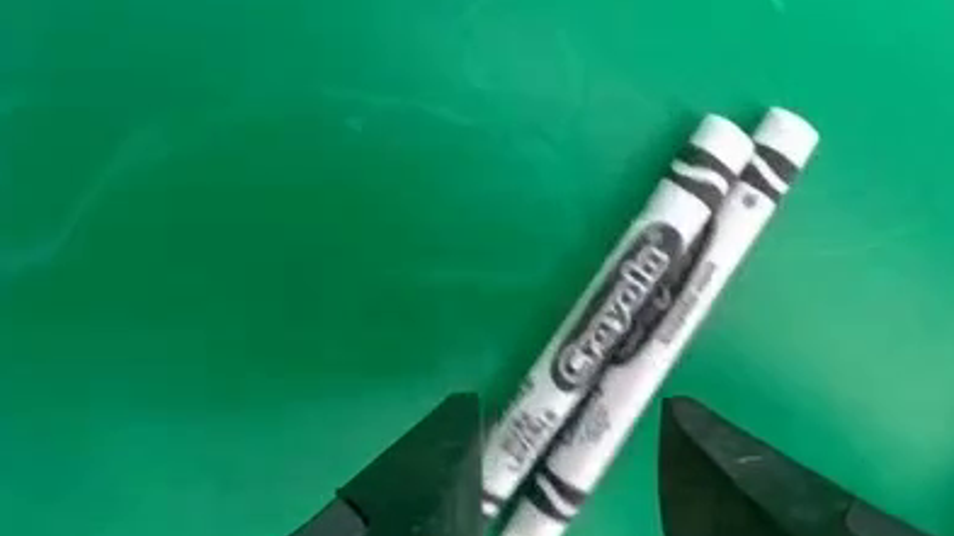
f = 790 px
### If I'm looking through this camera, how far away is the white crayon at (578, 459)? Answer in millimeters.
126 mm.

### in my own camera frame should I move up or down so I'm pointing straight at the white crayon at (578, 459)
Down.

